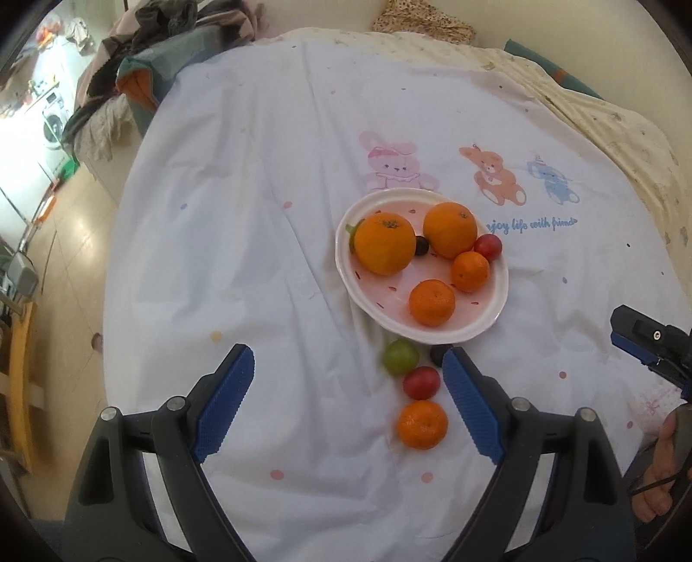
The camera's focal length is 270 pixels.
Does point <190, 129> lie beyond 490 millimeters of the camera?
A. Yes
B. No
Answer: B
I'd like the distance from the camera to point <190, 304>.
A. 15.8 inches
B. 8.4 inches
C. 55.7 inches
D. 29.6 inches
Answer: B
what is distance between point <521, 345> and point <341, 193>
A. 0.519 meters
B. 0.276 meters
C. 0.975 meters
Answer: B
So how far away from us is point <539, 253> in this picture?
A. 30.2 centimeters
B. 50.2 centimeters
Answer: A
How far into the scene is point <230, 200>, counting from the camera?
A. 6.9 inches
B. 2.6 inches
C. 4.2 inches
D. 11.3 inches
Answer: D
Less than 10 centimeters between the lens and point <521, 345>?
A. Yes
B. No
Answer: B
